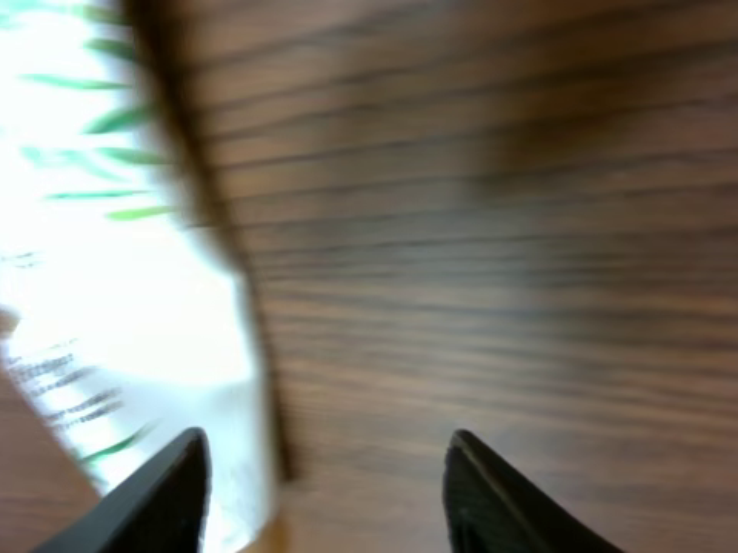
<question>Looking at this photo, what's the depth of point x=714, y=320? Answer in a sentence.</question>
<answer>From the look of it, point x=714, y=320 is 121mm from the camera.</answer>
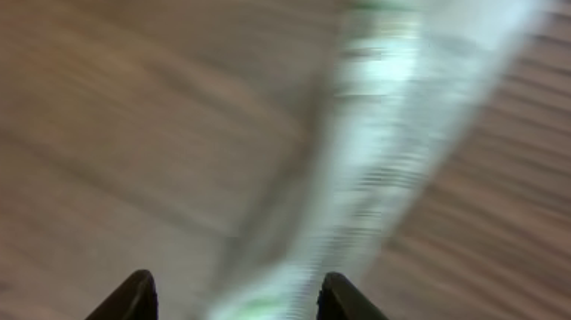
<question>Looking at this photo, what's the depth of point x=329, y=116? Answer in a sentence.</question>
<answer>From the look of it, point x=329, y=116 is 211mm from the camera.</answer>
